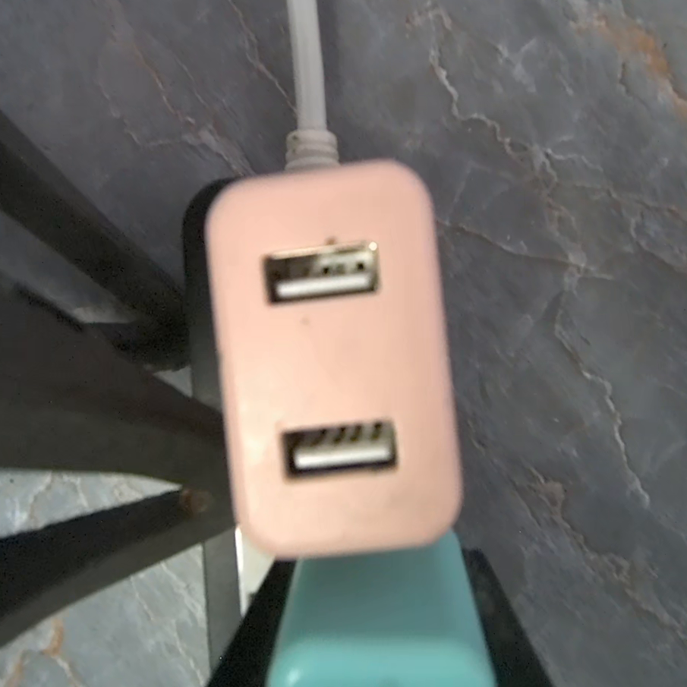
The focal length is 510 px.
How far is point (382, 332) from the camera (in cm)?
5.6
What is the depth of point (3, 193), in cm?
9.2
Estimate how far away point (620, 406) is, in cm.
12.9
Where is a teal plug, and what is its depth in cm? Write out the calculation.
Location: (379, 682)
Edge pixels: (275, 647), (486, 647)
Span in the image = 486 − 275 = 211 px
True span ≈ 2.4 cm
Distance from the camera = focal length × true span / span in the image = 510 × 2.4 / 211 = 5.8 cm
